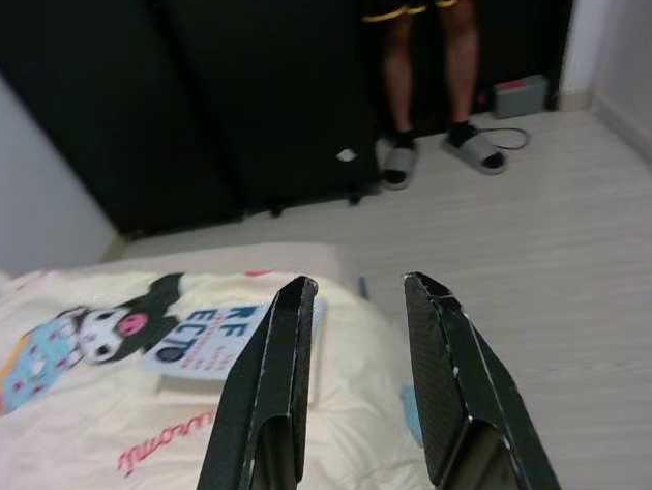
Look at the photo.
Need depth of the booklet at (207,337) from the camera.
The estimated depth of the booklet at (207,337) from the camera is 0.56 metres.

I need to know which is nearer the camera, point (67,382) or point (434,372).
Looking at point (67,382) and point (434,372), the camera sits closer to point (434,372).

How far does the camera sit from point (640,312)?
The depth at point (640,312) is 0.93 metres.

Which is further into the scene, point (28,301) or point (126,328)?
As for point (28,301) and point (126,328), the farther away is point (28,301).

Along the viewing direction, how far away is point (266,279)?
Measured from the camera, point (266,279) is 0.64 metres away.

